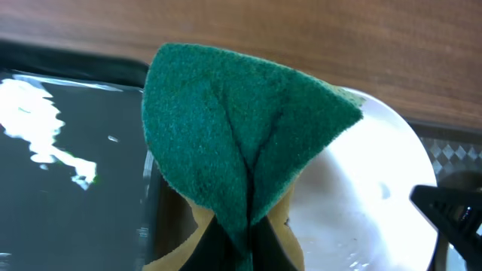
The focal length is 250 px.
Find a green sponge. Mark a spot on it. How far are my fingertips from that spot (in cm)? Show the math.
Where the fingertips would meet: at (238, 222), depth ≈ 9.5 cm
Green sponge: at (243, 117), depth ≈ 8.0 cm
Forward = object depth - fingertip depth = 8.0 - 9.5 = -1.5 cm
Right of the fingertips ≈ 0.2 cm
Down from the fingertips ≈ -4.0 cm
Distance = √(forward² + right² + down²) = √((-1.5)² + 0.2² + (-4.0)²) = 4.3 cm
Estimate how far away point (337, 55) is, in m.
0.24
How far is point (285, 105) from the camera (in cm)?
7.9
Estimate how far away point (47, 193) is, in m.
0.17
